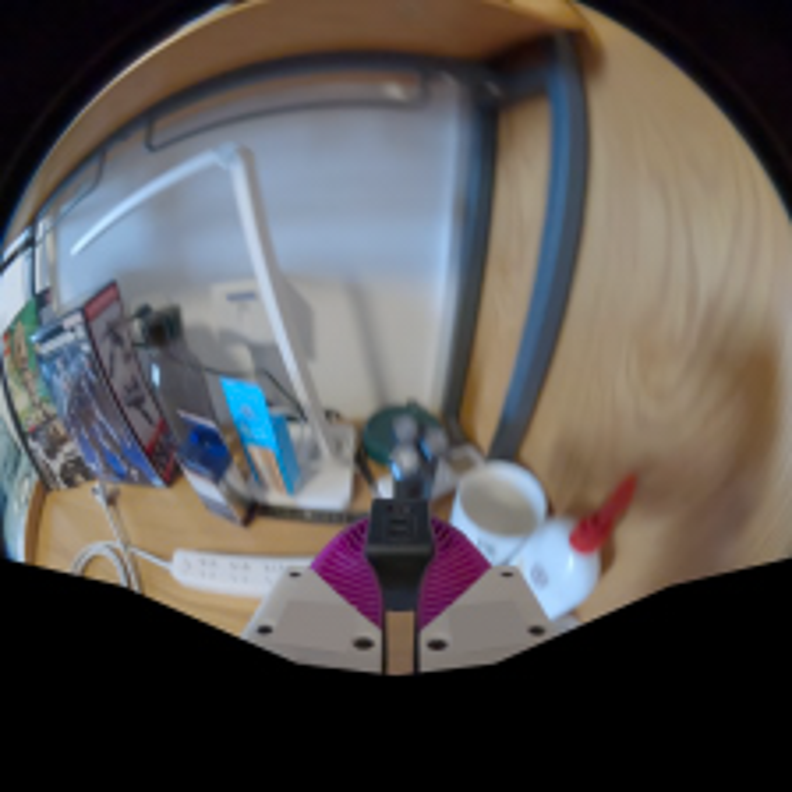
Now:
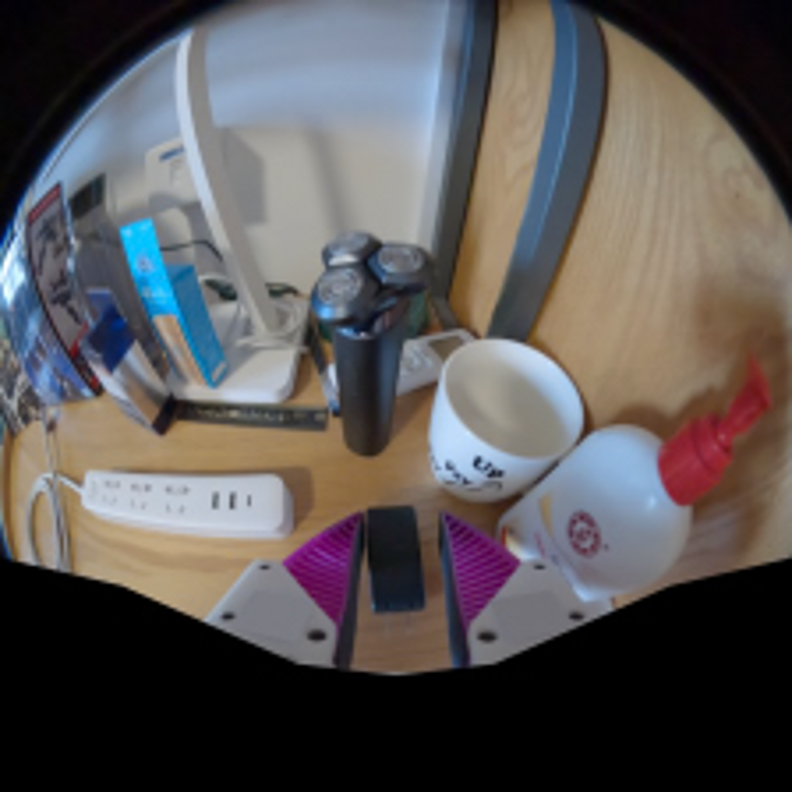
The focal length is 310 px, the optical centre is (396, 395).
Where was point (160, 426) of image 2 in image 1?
[246, 521]
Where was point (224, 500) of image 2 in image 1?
hidden
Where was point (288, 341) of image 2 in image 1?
[346, 463]
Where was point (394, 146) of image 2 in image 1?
[414, 299]
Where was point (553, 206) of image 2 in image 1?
[526, 383]
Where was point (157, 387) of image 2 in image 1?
[242, 492]
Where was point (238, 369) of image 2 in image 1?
[310, 483]
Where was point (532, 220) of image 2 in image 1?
[513, 390]
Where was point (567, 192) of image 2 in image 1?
[536, 371]
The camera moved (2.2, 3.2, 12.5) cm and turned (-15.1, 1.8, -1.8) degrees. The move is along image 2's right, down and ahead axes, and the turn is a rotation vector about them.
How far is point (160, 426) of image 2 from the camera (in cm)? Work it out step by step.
In image 1: (246, 521)
Lens distortion: too large to triangulate
Depth by eye ≈ 22.9 cm
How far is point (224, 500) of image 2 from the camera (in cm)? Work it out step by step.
In image 1: hidden, so can't triangulate
Depth by eye ≈ 18.3 cm
